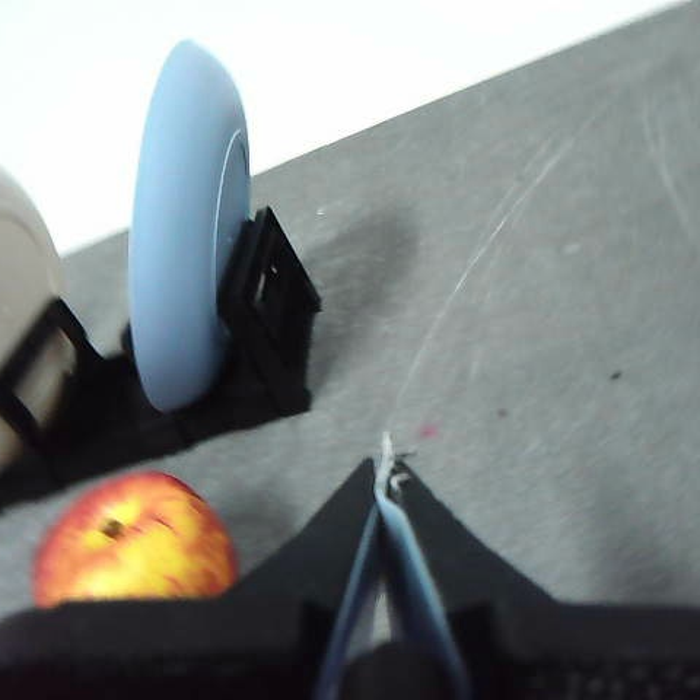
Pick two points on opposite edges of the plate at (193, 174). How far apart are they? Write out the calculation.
Physical size ≈ 19.0 cm
Edges: (166, 411), (210, 55)
Apparent size = √((210 − 166)² + (411 − 55)²) = 359 px
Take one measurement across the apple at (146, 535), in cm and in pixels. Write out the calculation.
Physical size ≈ 6.8 cm
Edges: (43, 542), (226, 530)
Apparent size = √((226 − 43)² + (542 − 530)²) = 183 px
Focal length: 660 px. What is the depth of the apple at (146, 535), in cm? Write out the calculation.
Distance = focal length × physical size / apparent size = 660 × 6.8 / 183 = 24.5 cm
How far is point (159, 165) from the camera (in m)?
0.280
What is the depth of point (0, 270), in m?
0.394
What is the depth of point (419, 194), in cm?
54.1
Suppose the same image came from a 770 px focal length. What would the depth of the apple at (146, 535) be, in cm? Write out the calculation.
Distance = focal length × physical size / apparent size = 770 × 6.8 / 183 = 28.6 cm
